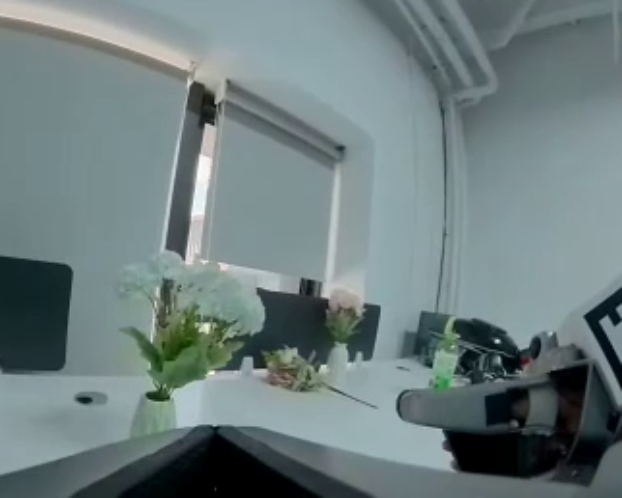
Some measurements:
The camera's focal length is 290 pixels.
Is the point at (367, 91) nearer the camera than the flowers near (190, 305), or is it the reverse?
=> The flowers near (190, 305).
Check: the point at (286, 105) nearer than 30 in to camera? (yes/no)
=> No.
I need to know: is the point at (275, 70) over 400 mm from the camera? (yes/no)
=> Yes.
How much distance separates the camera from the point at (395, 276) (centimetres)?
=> 149.8 cm.
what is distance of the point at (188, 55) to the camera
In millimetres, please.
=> 820 mm.
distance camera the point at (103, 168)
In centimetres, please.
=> 64.0 cm.
